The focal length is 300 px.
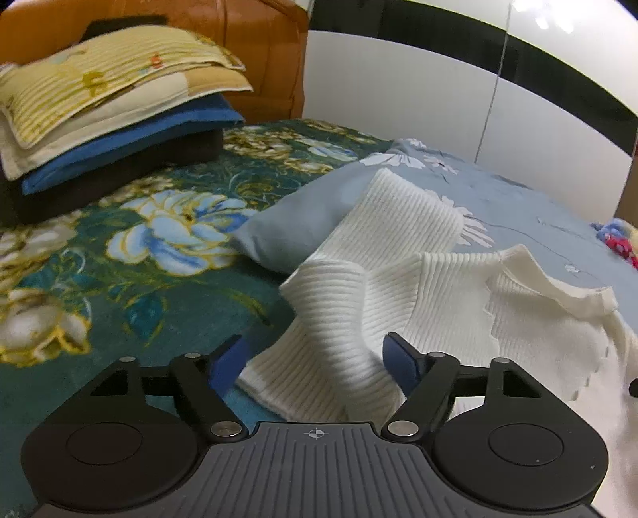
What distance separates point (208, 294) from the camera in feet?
0.758

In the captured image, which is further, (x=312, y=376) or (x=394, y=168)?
(x=394, y=168)

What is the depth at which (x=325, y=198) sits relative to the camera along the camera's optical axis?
27.8 cm

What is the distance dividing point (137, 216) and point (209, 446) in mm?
334

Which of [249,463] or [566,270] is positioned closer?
[249,463]

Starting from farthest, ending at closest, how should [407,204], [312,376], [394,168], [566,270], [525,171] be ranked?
[525,171], [394,168], [566,270], [407,204], [312,376]

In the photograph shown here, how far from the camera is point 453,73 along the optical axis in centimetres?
115.3

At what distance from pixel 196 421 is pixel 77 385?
0.137 metres

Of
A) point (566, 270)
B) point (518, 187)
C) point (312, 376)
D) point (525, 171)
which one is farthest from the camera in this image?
point (525, 171)

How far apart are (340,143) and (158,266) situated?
80.5 cm

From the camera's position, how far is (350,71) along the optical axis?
1304mm

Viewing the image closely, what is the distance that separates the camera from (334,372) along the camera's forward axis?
0.444ft

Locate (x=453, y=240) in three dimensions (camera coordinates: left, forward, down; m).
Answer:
(-0.104, 0.209, -0.025)

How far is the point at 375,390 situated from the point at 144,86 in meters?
0.411

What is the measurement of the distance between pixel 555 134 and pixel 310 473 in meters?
1.823

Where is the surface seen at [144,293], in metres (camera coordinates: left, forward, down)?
(0.141, 0.216, 0.016)

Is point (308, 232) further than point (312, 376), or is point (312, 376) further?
point (308, 232)

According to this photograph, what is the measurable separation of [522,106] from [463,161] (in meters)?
0.651

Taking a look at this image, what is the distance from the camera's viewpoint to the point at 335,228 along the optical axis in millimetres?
220

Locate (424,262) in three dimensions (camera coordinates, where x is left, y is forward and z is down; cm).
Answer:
(-7.4, 19.3, -0.7)

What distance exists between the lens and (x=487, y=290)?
0.663ft

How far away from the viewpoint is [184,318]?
20.3 centimetres

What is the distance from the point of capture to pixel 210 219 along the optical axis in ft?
1.105
